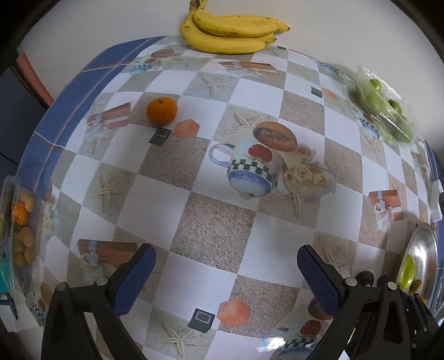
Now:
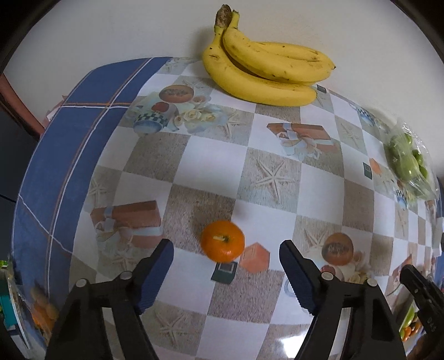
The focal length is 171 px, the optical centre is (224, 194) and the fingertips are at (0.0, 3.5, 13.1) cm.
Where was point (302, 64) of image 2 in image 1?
[249, 23]
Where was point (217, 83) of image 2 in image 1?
[189, 43]
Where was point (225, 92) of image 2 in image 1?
[195, 49]
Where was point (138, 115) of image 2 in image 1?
[134, 66]
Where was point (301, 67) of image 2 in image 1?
[247, 24]
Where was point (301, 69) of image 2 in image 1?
[247, 26]
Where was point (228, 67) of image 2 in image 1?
[195, 32]
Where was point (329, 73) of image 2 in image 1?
[278, 30]
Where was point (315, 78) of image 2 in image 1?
[260, 31]
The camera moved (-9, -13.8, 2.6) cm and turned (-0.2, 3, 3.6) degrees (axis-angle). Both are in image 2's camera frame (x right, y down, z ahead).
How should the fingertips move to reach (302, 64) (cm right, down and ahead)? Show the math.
Same point in image 1: (249, 23)
Lens distortion: too large to triangulate
Depth by eye ≈ 16.1 cm
Right of the camera ≈ 10.5 cm
Down from the camera ≈ -17.6 cm
Offset = (right, down, depth) − fingertips = (10.5, -17.6, 16.1) − (0.0, 3.5, 13.1) = (10.5, -21.1, 3.0) cm
If I closed now, would that point be between the fingertips? no
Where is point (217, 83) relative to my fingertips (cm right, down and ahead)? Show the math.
Same point in image 1: (189, 43)
Lens distortion: too large to triangulate
Depth by eye ≈ 19.6 cm
Right of the camera ≈ -0.9 cm
Down from the camera ≈ -15.2 cm
Offset = (right, down, depth) − fingertips = (-0.9, -15.2, 19.6) − (0.0, 3.5, 13.1) = (-0.9, -18.7, 6.5) cm
If I closed now, would that point be between the fingertips? no
